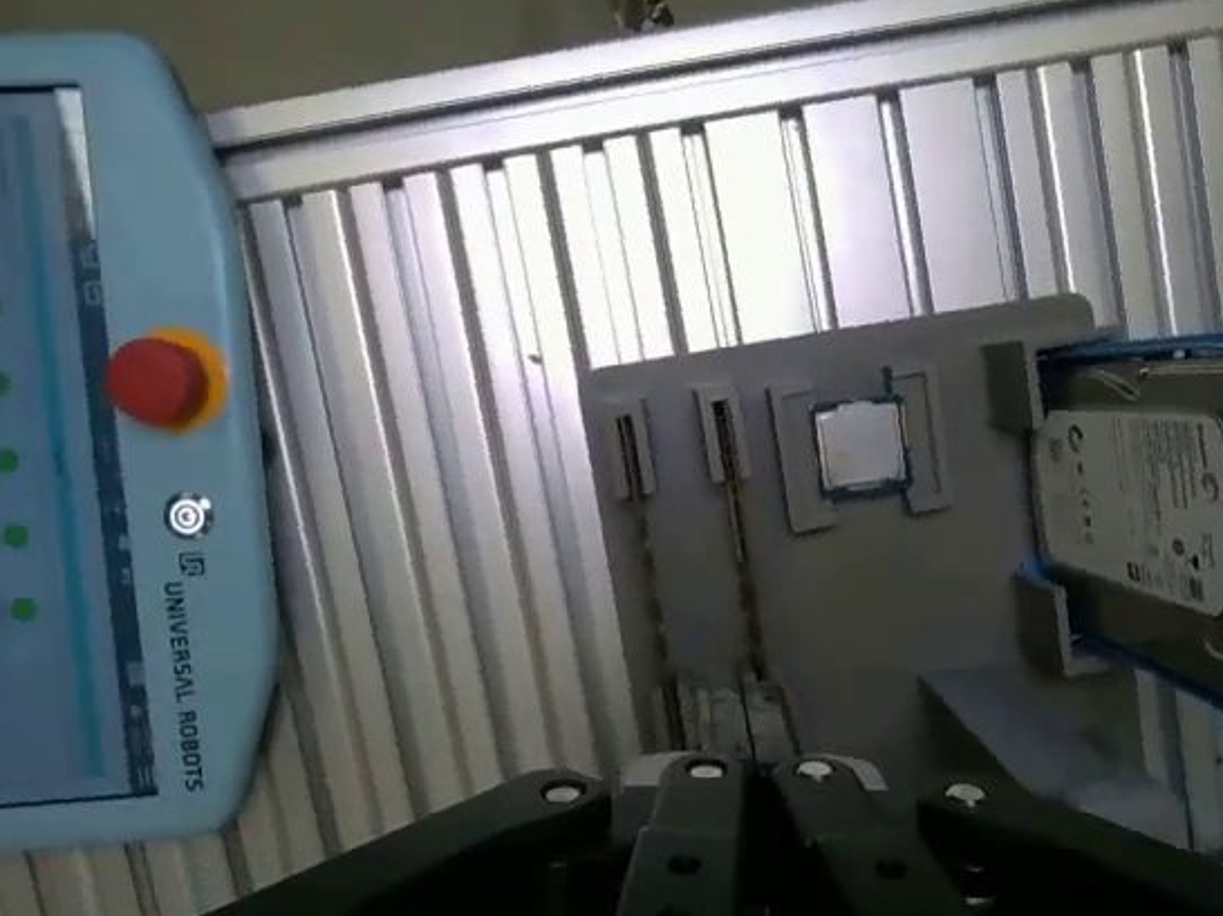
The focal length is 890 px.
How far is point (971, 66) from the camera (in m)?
0.348
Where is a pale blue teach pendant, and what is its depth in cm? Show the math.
Position in the image: (68, 435)
Endpoints: (119, 34), (119, 840)
Apparent size = 840 - 34 = 806 px
True size: about 29.2 cm
Depth = focal length * true size / apparent size = 890 * 29.2 / 806 = 32.2 cm
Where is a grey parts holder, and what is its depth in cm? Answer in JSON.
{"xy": [854, 610], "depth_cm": 35.7}
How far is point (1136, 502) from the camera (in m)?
0.279
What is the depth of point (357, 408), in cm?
35.1
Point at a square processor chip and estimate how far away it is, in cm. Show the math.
Position in the image: (863, 444)
Endpoints: (856, 401), (866, 490)
Apparent size = sqrt((866 - 856)^2 + (490 - 401)^2) = 90 px
True size: about 3.5 cm
Depth = focal length * true size / apparent size = 890 * 3.5 / 90 = 34.6 cm
